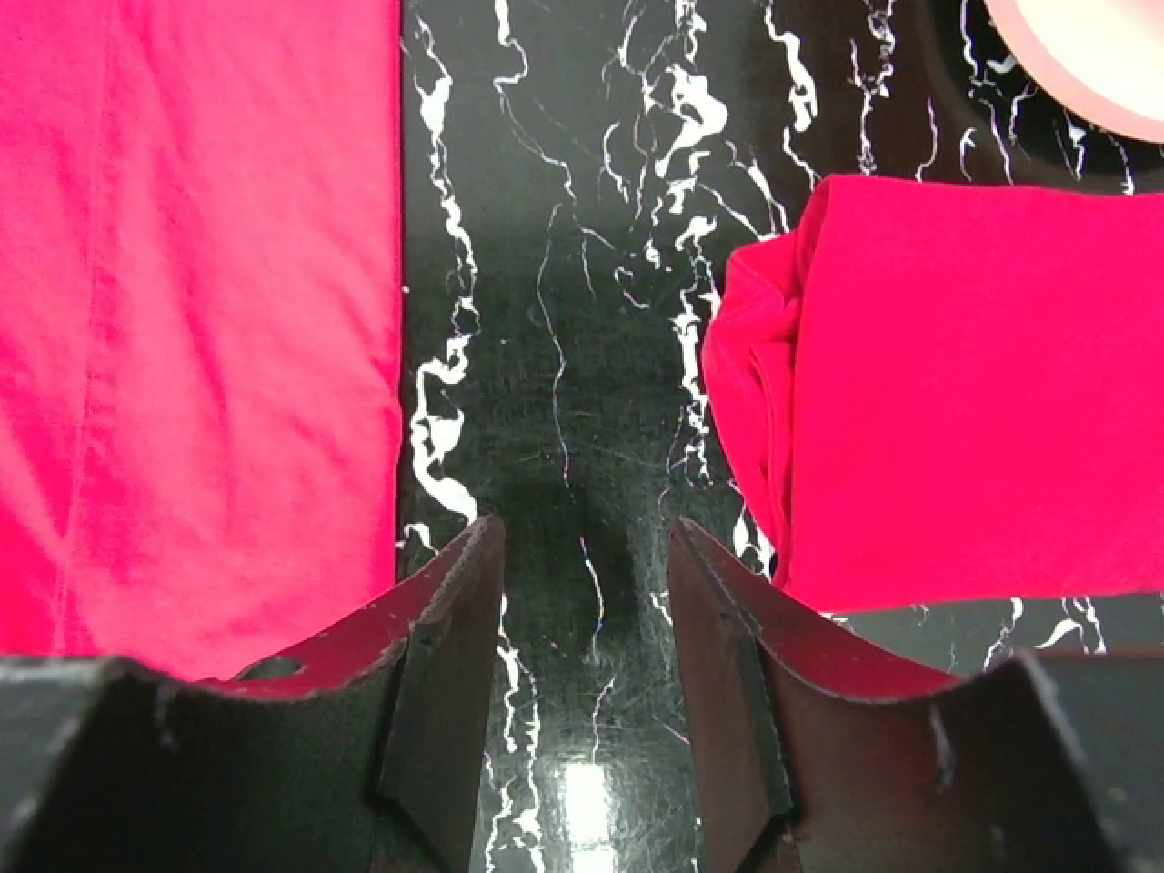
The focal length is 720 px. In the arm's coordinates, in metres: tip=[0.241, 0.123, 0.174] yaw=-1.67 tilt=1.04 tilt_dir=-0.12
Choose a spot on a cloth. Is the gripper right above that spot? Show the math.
Cloth: pixel (935, 362)
Where the gripper would land: (577, 553)
Error right in the image ≈ 0.154 m
Error up in the image ≈ 0.079 m
Image right, in the arm's axes = (cos(yaw), sin(yaw)) = (cos(-1.67), sin(-1.67)) = (-0.099, -0.995)
Image up, in the arm's axes = (-sin(yaw), cos(yaw)) = (0.995, -0.099)
Move = error right × image right + error up × image up = 0.154 × (-0.099, -0.995) + 0.079 × (0.995, -0.099) = (0.063, -0.161) m
New position = tip + move = (0.241, 0.123) + (0.063, -0.161) = (0.304, -0.038) m
Distance to move = √(0.063² + (-0.161)²) = 0.173 m
Lined up (within 0.02 m)? 0.173 ≥ 0.02, so no
